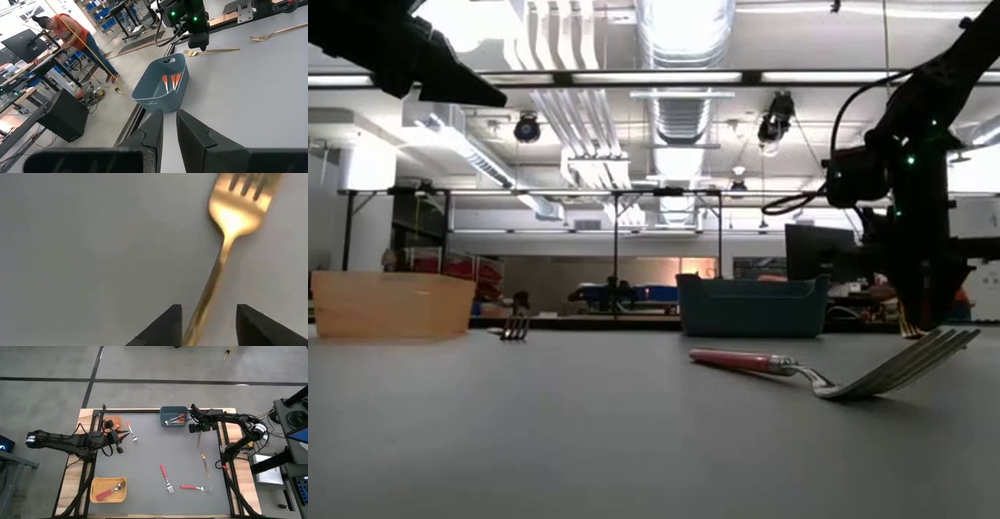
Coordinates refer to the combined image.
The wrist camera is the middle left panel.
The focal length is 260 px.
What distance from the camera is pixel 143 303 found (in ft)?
0.409

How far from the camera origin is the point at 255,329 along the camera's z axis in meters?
0.079

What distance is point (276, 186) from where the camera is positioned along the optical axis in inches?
4.35

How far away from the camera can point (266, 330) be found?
0.075m

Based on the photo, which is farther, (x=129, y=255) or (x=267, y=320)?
(x=129, y=255)

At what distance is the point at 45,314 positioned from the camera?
129 millimetres

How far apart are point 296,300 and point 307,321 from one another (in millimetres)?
13

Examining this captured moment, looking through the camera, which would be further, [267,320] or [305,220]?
[305,220]

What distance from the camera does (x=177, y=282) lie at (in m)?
0.122

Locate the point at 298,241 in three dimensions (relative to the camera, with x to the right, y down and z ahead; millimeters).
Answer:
(68, -9, 114)

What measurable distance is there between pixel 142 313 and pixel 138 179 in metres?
0.061

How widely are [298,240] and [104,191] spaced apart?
0.300 feet

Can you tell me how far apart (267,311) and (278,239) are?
1.41 inches

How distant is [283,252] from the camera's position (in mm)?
115

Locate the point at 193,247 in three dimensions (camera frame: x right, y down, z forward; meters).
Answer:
(0.018, -0.006, 0.119)

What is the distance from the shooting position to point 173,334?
77 mm
